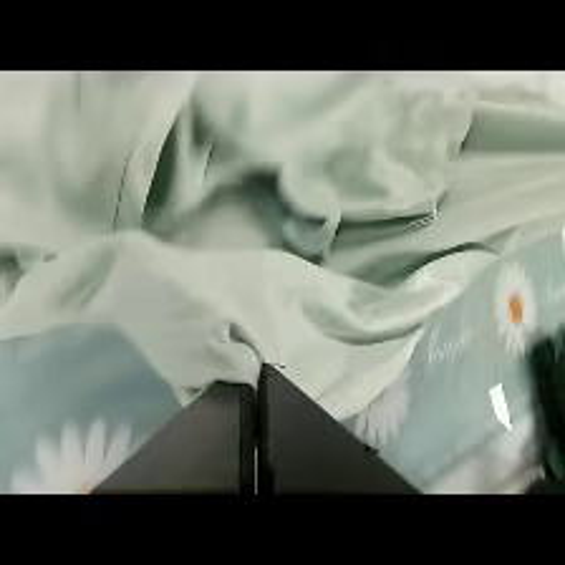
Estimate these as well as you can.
point (525, 374) depth - 79.3 centimeters
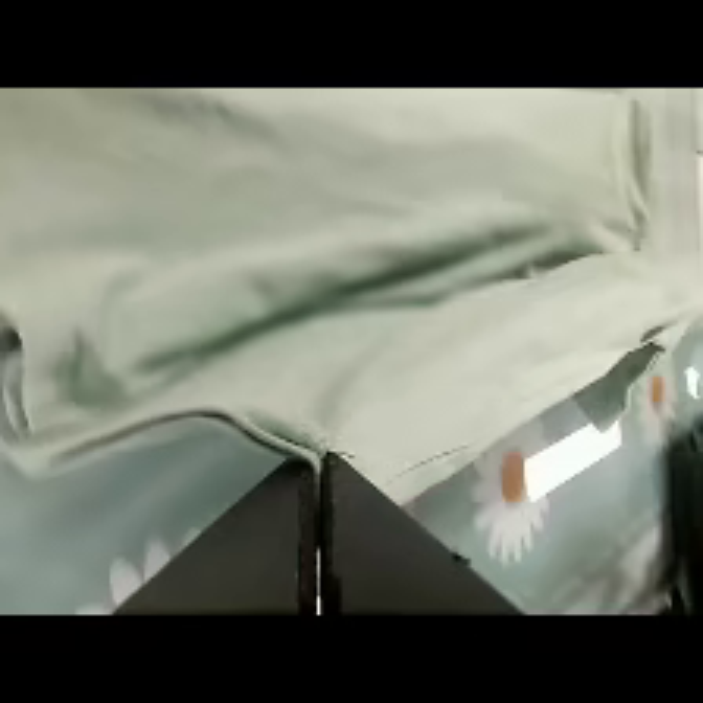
point (670, 582) depth - 79.9 centimeters
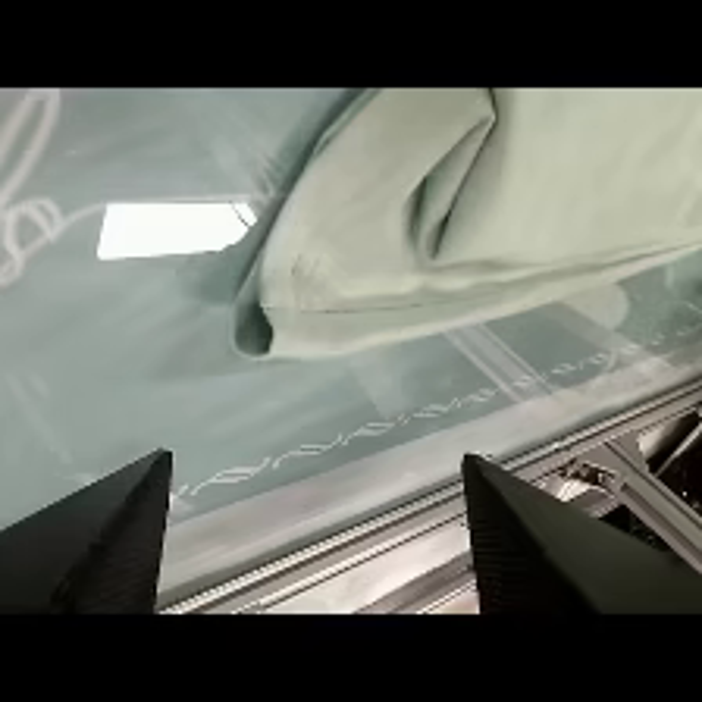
point (164, 308) depth - 19.9 centimeters
